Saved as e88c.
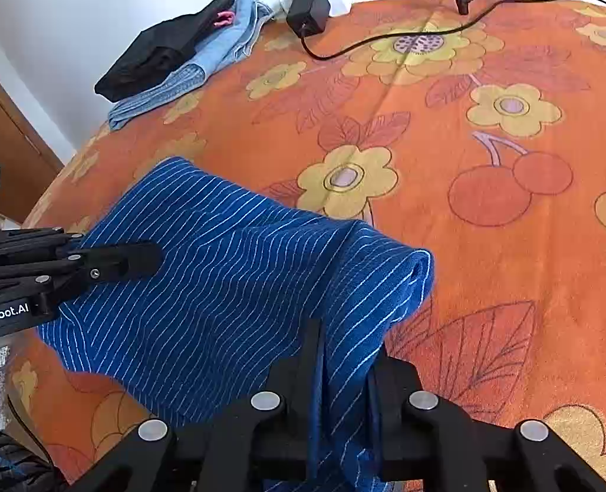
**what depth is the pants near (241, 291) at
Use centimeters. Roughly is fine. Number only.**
16

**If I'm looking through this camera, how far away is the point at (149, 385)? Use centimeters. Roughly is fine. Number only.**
17

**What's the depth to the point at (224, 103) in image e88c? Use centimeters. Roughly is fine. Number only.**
38

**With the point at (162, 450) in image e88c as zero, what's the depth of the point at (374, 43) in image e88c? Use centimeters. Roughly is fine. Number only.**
28

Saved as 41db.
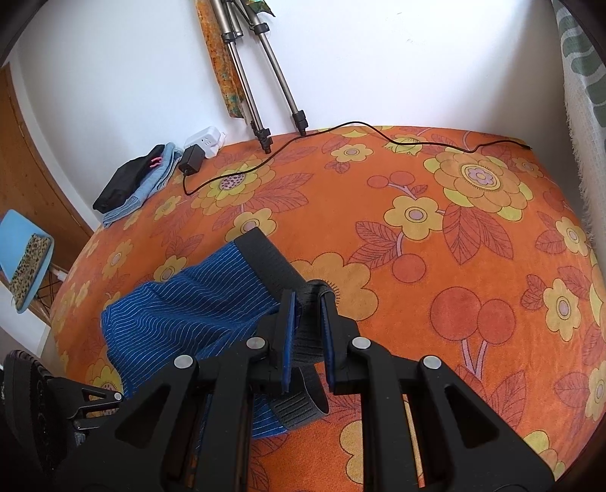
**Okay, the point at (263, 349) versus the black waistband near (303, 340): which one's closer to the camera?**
point at (263, 349)

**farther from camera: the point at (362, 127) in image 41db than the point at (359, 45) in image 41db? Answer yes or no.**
Yes.

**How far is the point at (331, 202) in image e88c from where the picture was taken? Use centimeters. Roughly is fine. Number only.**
22

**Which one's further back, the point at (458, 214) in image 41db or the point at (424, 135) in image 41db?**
point at (424, 135) in image 41db

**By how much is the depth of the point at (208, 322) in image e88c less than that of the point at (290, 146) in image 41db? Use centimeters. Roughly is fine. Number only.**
27

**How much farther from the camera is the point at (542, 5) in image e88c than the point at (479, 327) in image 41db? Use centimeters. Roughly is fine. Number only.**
16

